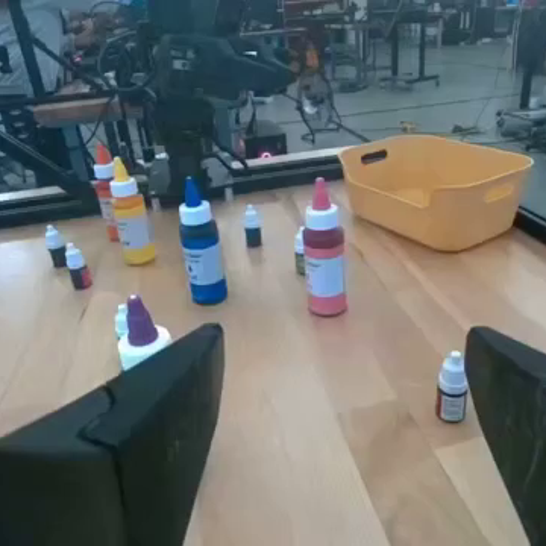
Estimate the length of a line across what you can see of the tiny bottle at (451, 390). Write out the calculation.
Physical size ≈ 4.5 cm
Edges: (449, 422), (455, 351)
Size in pixels = √((455 − 449)² + (422 − 351)²) = 71 px
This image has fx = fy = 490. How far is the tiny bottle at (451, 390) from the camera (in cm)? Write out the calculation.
Depth = focal length × physical size / size in pixels = 490 × 4.5 / 71 = 31.1 cm
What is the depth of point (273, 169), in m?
0.770
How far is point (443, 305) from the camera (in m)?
0.423
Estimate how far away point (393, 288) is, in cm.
45.5
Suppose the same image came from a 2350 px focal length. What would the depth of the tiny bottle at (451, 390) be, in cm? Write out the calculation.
Depth = focal length × physical size / size in pixels = 2350 × 4.5 / 71 = 148.9 cm
